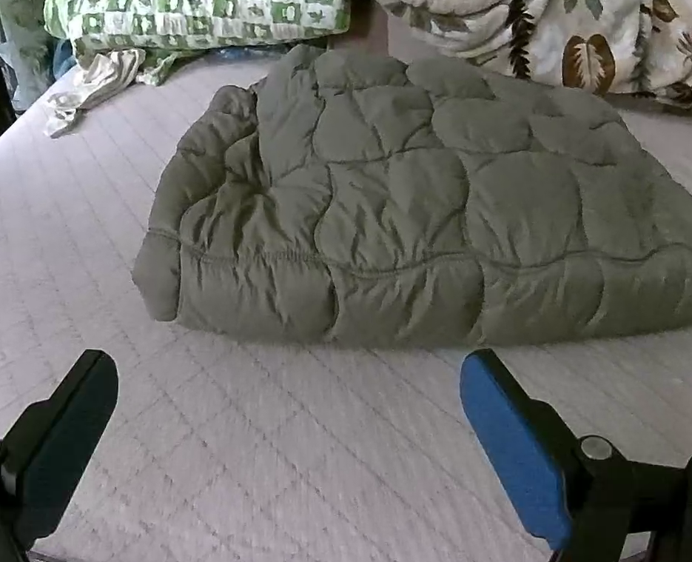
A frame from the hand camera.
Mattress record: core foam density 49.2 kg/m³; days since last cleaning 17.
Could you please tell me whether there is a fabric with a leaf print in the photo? Yes, a fabric with a leaf print is visible at the top right.
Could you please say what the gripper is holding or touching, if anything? Nothing; it is open and empty.
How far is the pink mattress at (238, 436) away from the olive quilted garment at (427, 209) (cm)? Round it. 19
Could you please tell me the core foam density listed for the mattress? 49.2 kg/m³
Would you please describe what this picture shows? A folded olive-grey quilted item lies on a pale mattress in front of an open gripper, with patterned fabrics in the background.
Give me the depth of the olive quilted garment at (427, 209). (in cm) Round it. 29
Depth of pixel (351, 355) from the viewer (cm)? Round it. 33
